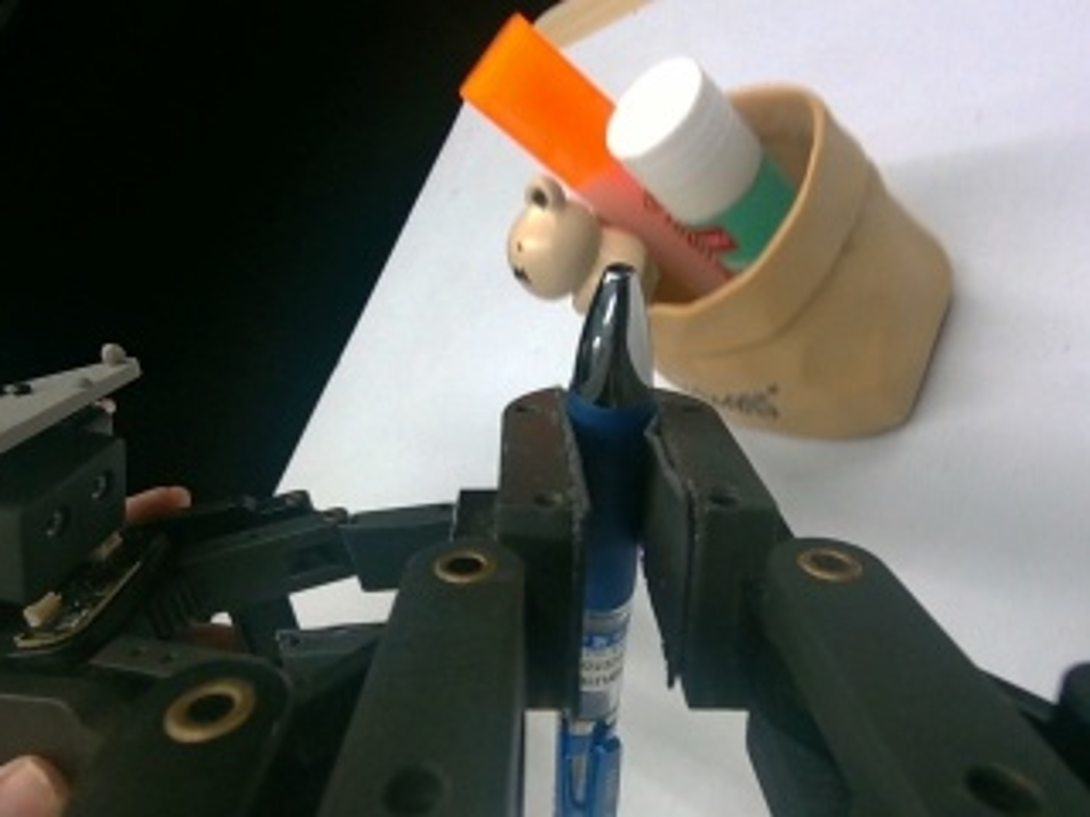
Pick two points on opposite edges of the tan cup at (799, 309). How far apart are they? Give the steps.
True span ≈ 7.4 cm
Opposite edges: (758, 424), (858, 149)
Span in pixels = √((858 - 758)² + (424 - 149)²) = 293 px
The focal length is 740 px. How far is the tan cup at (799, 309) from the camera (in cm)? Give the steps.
Depth = focal length · true span / span in pixels = 740 · 7.4 / 293 = 18.7 cm
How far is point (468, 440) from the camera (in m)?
0.368
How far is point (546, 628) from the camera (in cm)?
7.4
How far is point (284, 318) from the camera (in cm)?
112.5
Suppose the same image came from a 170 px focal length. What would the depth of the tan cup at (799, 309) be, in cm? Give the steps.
Depth = focal length · true span / span in pixels = 170 · 7.4 / 293 = 4.3 cm
